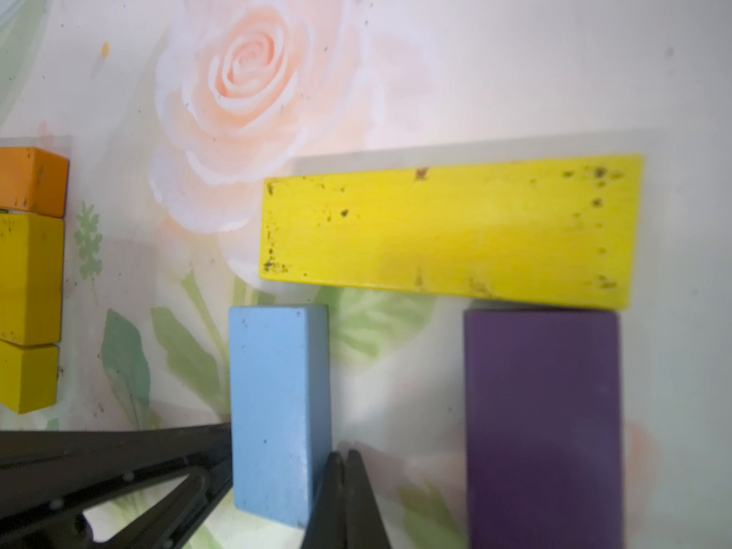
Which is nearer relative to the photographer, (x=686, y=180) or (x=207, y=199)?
(x=686, y=180)

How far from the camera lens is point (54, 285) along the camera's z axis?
0.468 ft

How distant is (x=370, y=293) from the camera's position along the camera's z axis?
3.76 inches

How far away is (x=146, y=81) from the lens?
12.7cm

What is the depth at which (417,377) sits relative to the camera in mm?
91

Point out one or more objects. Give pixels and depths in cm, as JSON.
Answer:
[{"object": "yellow block", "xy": [449, 228], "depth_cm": 7.4}, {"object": "light blue block", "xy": [278, 409], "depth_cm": 8.8}, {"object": "purple block", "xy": [540, 418], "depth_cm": 6.8}]

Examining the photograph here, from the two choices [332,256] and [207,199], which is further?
[207,199]

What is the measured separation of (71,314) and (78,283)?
0.02 metres

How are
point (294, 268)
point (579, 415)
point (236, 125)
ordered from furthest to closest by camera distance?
point (236, 125) → point (294, 268) → point (579, 415)

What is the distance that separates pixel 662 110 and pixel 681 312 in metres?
0.04

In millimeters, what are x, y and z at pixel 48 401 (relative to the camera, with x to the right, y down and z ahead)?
(-165, 62, 145)

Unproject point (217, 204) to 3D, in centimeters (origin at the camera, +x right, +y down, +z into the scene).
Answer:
(-5.7, -2.5, 11.5)

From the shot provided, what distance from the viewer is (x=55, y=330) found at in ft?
0.47

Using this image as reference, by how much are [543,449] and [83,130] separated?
216 millimetres

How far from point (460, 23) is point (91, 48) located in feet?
0.55

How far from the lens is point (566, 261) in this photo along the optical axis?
0.07 meters

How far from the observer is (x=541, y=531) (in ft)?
0.22

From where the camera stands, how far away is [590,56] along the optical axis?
0.08 meters
